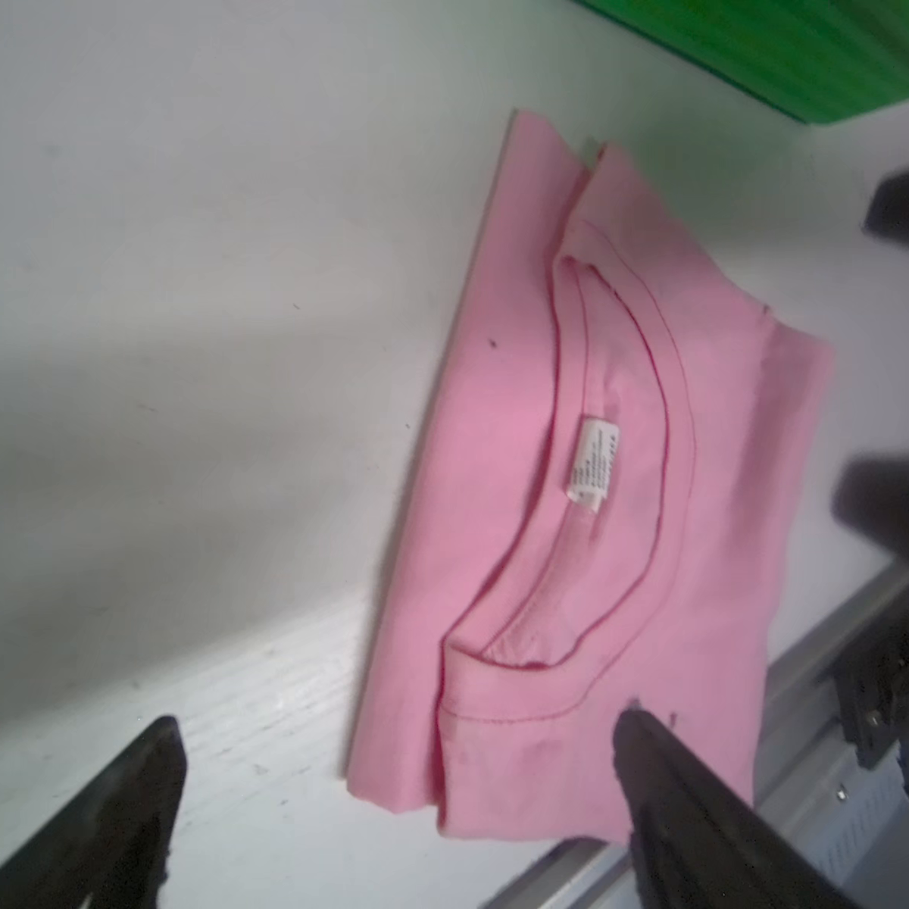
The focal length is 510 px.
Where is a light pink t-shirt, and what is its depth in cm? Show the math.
Position in the image: (564, 607)
Opposite edges: (537, 838), (676, 222)
Size in pixels = sqrt((676 - 537)**2 + (838 - 222)**2) = 631 px
Real size ~ 27.2 cm
Depth = focal length * real size / size in pixels = 510 * 27.2 / 631 = 22.0 cm
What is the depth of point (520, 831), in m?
0.192
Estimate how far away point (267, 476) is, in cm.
16.5
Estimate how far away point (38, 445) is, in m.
0.138
